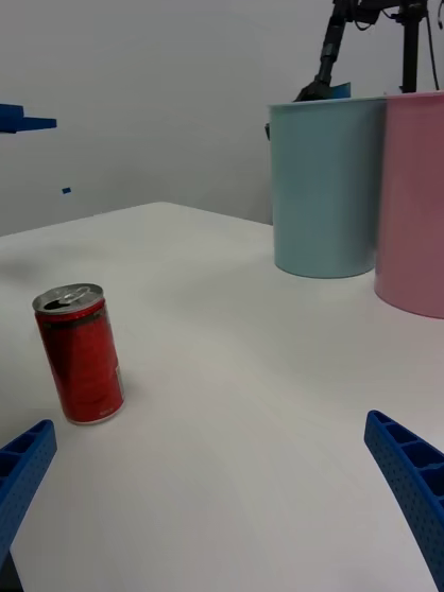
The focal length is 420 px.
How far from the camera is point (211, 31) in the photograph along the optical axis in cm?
167.5

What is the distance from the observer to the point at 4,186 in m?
1.353

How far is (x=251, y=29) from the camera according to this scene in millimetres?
1786

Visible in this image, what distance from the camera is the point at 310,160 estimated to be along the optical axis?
1.692 feet

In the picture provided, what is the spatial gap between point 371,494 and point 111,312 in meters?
0.370

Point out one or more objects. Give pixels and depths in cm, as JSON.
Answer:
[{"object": "can", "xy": [80, 353], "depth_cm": 30.0}]

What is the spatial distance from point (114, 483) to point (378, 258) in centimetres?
39.0

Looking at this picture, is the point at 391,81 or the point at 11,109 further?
the point at 391,81

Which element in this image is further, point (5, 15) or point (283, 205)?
point (5, 15)

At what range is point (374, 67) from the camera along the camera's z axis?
7.545 feet

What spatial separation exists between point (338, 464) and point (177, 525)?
0.370ft

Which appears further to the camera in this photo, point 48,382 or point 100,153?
point 100,153

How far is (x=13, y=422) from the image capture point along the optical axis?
336mm

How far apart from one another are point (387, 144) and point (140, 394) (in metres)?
0.360

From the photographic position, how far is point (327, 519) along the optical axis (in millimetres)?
239

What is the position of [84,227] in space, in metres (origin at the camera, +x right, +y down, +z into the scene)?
(-0.309, -0.153, 0.933)

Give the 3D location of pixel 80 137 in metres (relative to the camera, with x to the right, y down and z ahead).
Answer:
(-0.500, -0.559, 1.465)

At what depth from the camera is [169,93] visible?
1635 mm
